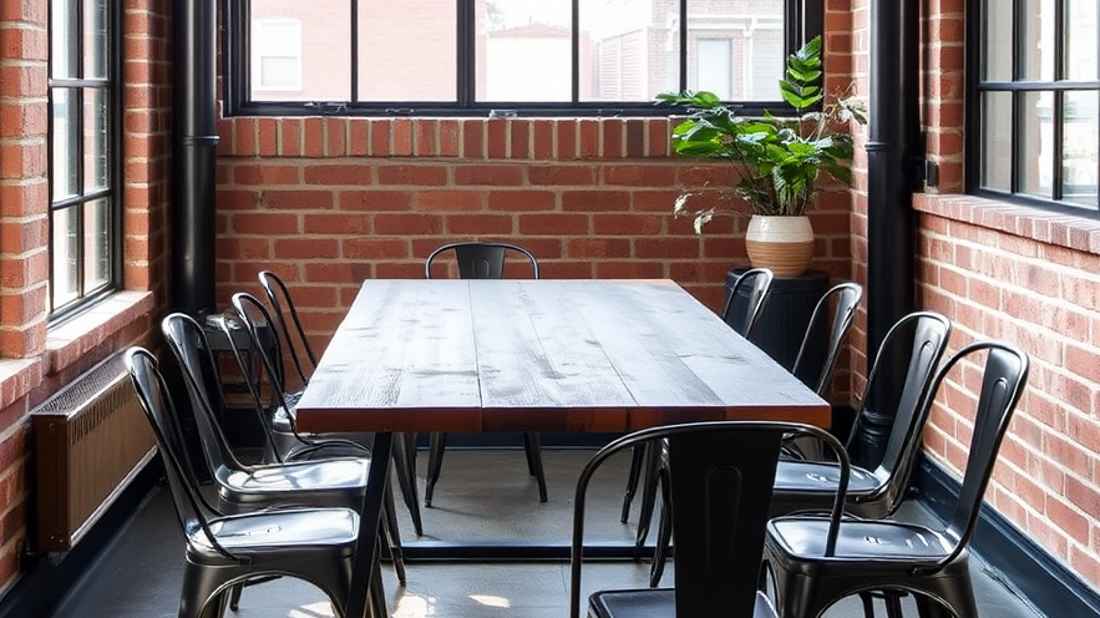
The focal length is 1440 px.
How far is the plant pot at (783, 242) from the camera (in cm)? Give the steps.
Edge pixels: (745, 246), (813, 246)
True size ≈ 25.2 cm
Size in pixels = 813 − 745 = 68 px
Distance = focal length × true size / size in pixels = 1440 × 25.2 / 68 = 533.6 cm
